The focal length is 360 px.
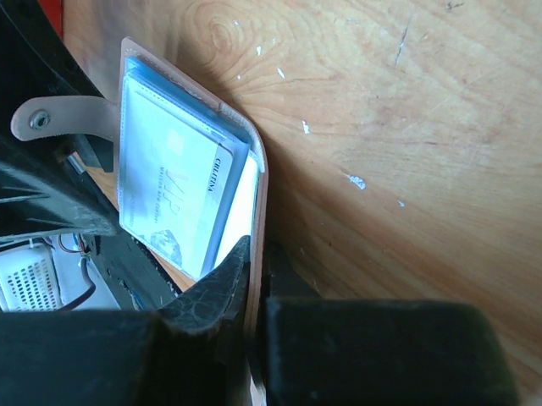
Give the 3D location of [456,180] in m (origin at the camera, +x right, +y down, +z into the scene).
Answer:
(0.045, -0.006, 0.088)

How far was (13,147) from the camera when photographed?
6.52 inches

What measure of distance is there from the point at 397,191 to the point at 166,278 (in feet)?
0.69

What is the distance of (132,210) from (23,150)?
56 millimetres

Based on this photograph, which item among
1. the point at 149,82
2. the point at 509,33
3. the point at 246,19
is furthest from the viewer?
the point at 149,82

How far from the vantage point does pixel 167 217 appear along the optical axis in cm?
18.0

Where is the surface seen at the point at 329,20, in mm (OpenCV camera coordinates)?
(17, -53, 105)

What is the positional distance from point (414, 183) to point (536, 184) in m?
0.03

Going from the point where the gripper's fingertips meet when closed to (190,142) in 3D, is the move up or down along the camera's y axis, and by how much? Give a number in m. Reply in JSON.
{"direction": "up", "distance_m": 0.042}

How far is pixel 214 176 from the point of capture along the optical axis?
0.493 feet

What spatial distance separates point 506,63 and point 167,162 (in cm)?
13.2

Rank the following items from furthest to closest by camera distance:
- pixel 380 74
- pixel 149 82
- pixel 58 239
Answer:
pixel 58 239, pixel 149 82, pixel 380 74

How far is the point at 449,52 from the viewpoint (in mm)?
82

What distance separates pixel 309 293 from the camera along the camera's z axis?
0.09 m

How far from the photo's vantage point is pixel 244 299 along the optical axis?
8.7 cm

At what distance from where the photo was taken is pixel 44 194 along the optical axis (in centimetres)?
17.3

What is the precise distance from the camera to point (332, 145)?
11.5cm

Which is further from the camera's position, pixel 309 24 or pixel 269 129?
pixel 269 129

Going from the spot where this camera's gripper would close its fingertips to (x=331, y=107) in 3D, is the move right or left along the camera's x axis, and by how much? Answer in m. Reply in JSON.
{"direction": "right", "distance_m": 0.023}

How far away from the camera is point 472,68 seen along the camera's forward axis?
0.08 m

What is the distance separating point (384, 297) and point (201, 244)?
9.1cm

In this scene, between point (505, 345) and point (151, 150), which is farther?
point (151, 150)

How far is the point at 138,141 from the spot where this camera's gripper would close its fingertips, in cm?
7.7

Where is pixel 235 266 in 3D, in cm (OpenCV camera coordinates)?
(-1.1, 1.9, 10.8)

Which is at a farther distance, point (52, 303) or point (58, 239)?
point (52, 303)

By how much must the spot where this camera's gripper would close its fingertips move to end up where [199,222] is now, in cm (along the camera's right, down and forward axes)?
(-2.9, -0.8, 1.8)

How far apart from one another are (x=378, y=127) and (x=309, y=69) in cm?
3.1
